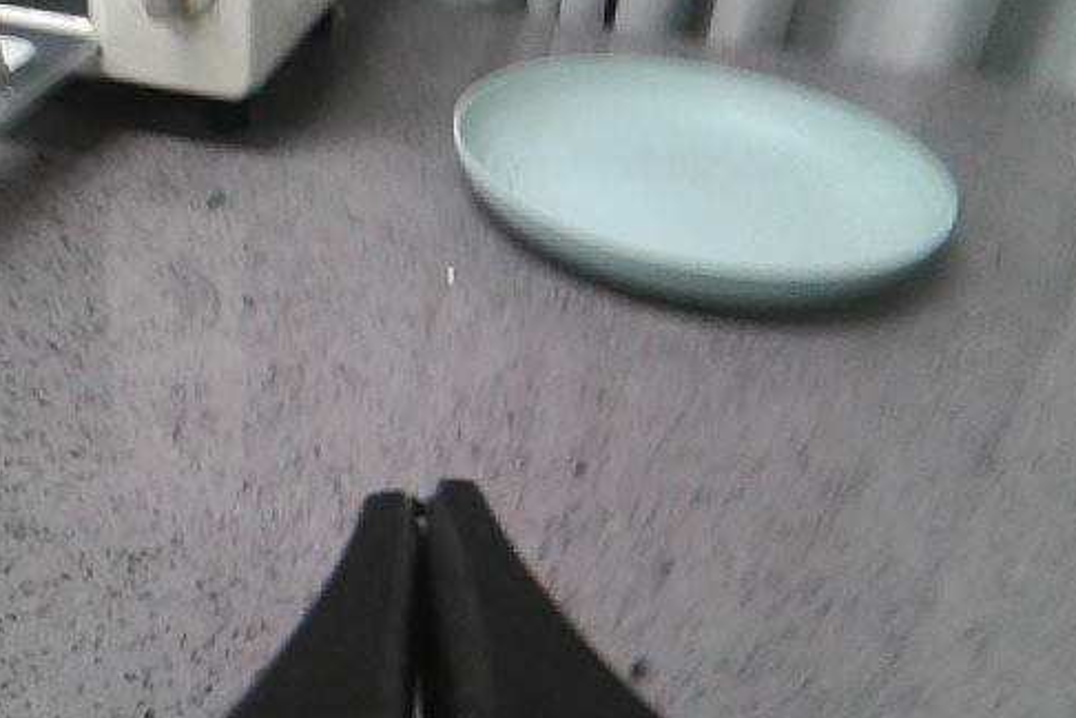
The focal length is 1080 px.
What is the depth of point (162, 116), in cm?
48.8
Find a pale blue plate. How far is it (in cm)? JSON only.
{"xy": [707, 185], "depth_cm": 47.1}
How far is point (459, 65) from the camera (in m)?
0.589
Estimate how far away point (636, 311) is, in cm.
38.5
